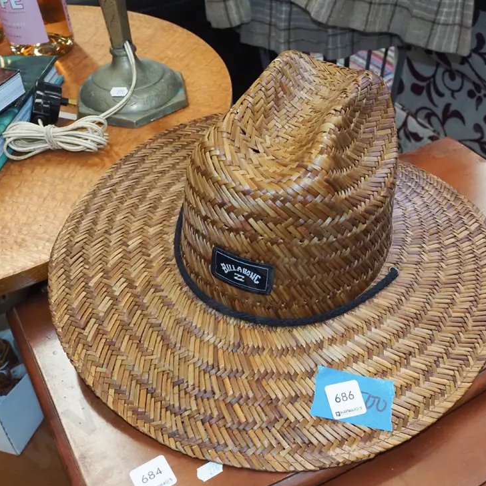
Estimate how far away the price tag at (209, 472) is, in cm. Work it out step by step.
Edges: (197, 478), (221, 464)
Actual size: about 2.2 cm
Size in pixels = sqrt((221 - 197)^2 + (478 - 464)^2) = 28 px
Focal length: about 630 px
Depth = focal length * actual size / size in pixels = 630 * 2.2 / 28 = 49.5 cm
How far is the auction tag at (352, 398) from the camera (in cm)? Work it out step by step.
Edges: (314, 390), (392, 407)
Actual size: about 6.5 cm
Size in pixels = sqrt((392 - 314)^2 + (407 - 390)^2) = 80 px
Depth = focal length * actual size / size in pixels = 630 * 6.5 / 80 = 51.2 cm
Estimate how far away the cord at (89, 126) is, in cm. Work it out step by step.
Edges: (5, 155), (136, 63)
Actual size: about 18.8 cm
Size in pixels = sqrt((136 - 5)^2 + (155 - 63)^2) = 160 px
Depth = focal length * actual size / size in pixels = 630 * 18.8 / 160 = 74.0 cm
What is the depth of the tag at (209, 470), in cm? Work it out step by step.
Edges: (197, 478), (221, 464)
Actual size: about 2.2 cm
Size in pixels = sqrt((221 - 197)^2 + (478 - 464)^2) = 28 px
Depth = focal length * actual size / size in pixels = 630 * 2.2 / 28 = 49.5 cm
